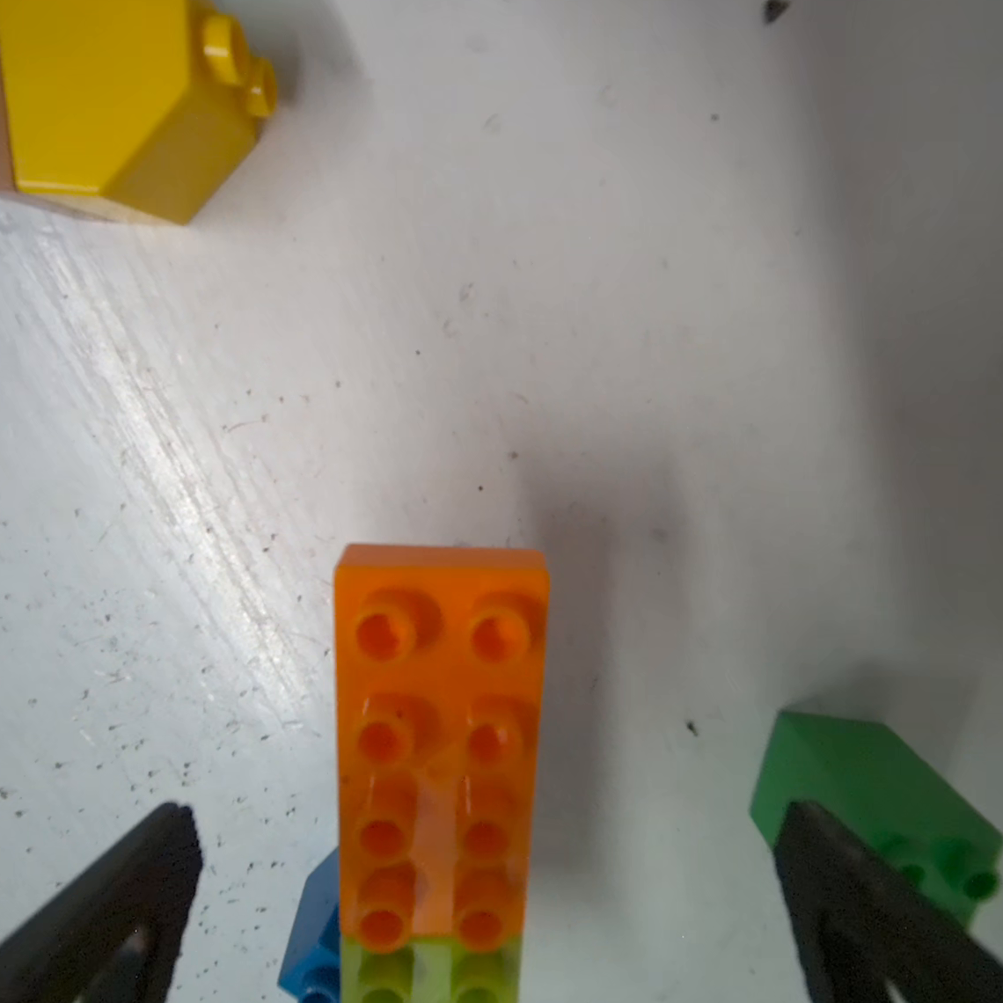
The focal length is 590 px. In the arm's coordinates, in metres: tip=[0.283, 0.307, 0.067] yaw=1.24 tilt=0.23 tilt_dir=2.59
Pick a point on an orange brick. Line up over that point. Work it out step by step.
Orange brick: at (438, 704)
Going straight down, the gripper lands at: (484, 832)
Gap right in the picture ~ -0.007 m
Gap up in the picture ~ 0.021 m
Picture right, in the arm's axes = (cos(yaw), sin(yaw)) = (cos(1.24), sin(1.24)) = (0.325, 0.946)
Picture up, in the arm's axes = (-sin(yaw), cos(yaw)) = (-0.946, 0.325)
Move = gap right * picture right + gap up * picture up = -0.007 * (0.325, 0.946) + 0.021 * (-0.946, 0.325) = (-0.022, 0.000) m
New position = tip + move = (0.283, 0.307) + (-0.022, 0.000) = (0.261, 0.307) m
Distance to move = sqrt((-0.022)**2 + 0.000**2) = 0.022 m
Lined up before the move (within 0.02 m)? 0.022 >= 0.02, so no
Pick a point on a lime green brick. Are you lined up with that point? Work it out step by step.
Lime green brick: at (430, 983)
Going straight down, the gripper lands at: (484, 832)
Gap right in the picture ~ -0.009 m
Gap up in the picture ~ -0.033 m
Picture right, in the arm's axes = (cos(yaw), sin(yaw)) = (cos(1.24), sin(1.24)) = (0.325, 0.946)
Picture up, in the arm's axes = (-sin(yaw), cos(yaw)) = (-0.946, 0.325)
Move = gap right * picture right + gap up * picture up = -0.009 * (0.325, 0.946) + (-0.033) * (-0.946, 0.325) = (0.028, -0.019) m
New position = tip + move = (0.283, 0.307) + (0.028, -0.019) = (0.311, 0.288) m
Distance to move = sqrt(0.028**2 + (-0.019)**2) = 0.034 m
Lined up (within 0.02 m)? 0.034 >= 0.02, so no
